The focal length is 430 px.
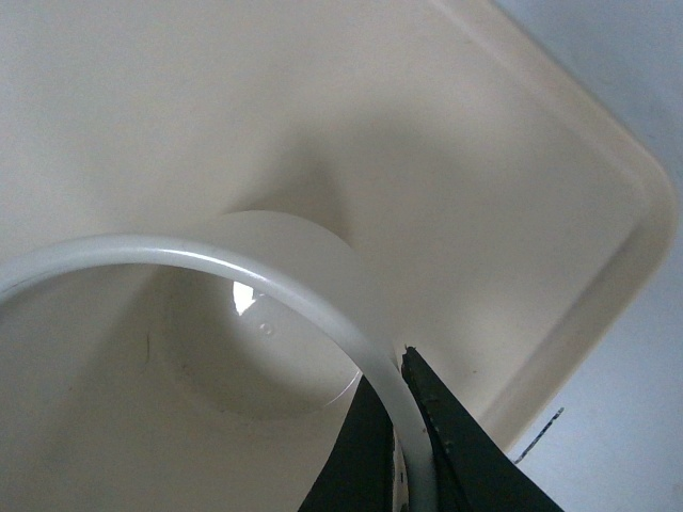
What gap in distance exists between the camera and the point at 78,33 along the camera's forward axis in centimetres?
17.0

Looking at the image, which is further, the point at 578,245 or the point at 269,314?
the point at 578,245

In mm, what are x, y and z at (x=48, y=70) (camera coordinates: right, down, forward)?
(-119, -77, 171)

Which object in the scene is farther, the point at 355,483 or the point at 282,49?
the point at 282,49

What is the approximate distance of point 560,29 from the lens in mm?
179

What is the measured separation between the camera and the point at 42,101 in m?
0.171

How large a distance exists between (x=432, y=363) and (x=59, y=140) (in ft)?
0.604

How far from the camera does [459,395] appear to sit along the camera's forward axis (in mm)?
191

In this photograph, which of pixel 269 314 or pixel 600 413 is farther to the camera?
pixel 600 413

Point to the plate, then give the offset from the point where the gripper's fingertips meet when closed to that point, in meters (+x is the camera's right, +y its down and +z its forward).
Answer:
(534, 160), offset (0.075, -0.066, 0.083)

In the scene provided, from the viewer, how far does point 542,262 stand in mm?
187

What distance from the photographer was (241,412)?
0.158 meters

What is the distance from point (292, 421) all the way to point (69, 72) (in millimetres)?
166

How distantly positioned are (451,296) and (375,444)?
0.124m

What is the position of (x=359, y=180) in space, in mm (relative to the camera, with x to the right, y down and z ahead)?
(7, -34, 179)

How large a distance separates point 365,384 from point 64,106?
17.1cm

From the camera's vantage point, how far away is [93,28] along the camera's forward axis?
17.0cm

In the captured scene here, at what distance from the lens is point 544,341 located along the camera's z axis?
190 millimetres
